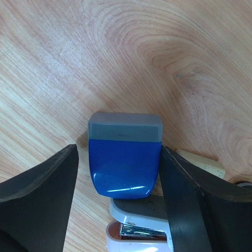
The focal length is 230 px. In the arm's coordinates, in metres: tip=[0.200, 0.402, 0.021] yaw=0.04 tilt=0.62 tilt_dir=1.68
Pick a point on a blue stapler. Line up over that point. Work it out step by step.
Blue stapler: at (125, 136)
Going straight down, the gripper lands at: (118, 151)
Offset right in the picture ≈ 0.005 m
Offset up in the picture ≈ 0.016 m
Picture right, in the arm's axes = (cos(yaw), sin(yaw)) = (cos(0.04), sin(0.04)) = (0.999, 0.040)
Picture up, in the arm's axes = (-sin(yaw), cos(yaw)) = (-0.040, 0.999)
Move = offset right × picture right + offset up × picture up = 0.005 × (0.999, 0.040) + 0.016 × (-0.040, 0.999) = (0.004, 0.016) m
New position = tip + move = (0.200, 0.402) + (0.004, 0.016) = (0.204, 0.418) m
Distance to move = √(0.004² + 0.016²) = 0.016 m
Lined up to begin with (within 0.02 m)? 0.016 < 0.02, so yes
